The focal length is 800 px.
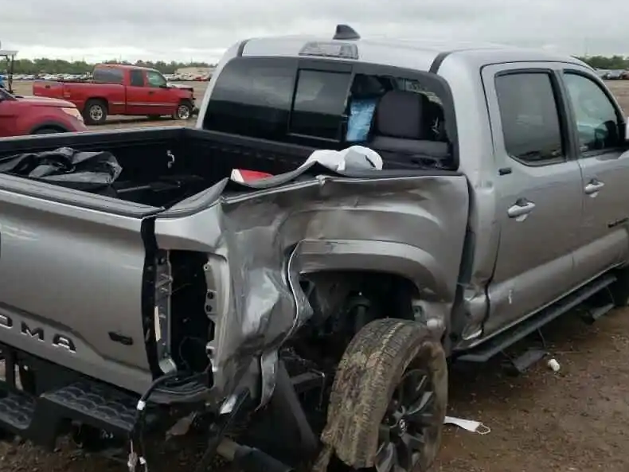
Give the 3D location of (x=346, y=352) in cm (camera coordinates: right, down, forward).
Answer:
(13, 46, 320)

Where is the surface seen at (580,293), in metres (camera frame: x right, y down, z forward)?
(1.69, 0.37, 5.22)

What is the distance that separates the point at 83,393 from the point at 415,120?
212cm

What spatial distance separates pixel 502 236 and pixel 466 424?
3.43 ft

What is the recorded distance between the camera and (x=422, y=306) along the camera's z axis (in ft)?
12.1

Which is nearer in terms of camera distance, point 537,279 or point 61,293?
point 61,293

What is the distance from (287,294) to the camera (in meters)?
2.75

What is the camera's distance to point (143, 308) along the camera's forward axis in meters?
2.40

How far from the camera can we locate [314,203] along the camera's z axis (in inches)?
118

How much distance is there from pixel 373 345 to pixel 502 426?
1.40 m

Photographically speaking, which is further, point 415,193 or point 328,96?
point 328,96

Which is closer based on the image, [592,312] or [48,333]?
[48,333]

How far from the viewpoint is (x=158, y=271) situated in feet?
7.86

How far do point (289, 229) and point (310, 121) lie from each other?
1.46m

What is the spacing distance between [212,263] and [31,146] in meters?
2.10

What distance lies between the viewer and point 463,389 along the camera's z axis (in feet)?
15.3

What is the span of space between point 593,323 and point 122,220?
437cm

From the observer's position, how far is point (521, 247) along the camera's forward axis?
4.09 meters

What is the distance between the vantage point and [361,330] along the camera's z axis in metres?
3.30

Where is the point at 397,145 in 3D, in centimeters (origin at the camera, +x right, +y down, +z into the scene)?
(41, -45, 398)

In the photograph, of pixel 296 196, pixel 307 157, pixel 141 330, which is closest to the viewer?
pixel 141 330

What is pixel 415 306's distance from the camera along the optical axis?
367 cm

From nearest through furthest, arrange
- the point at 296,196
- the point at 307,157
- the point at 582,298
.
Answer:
the point at 296,196 → the point at 307,157 → the point at 582,298
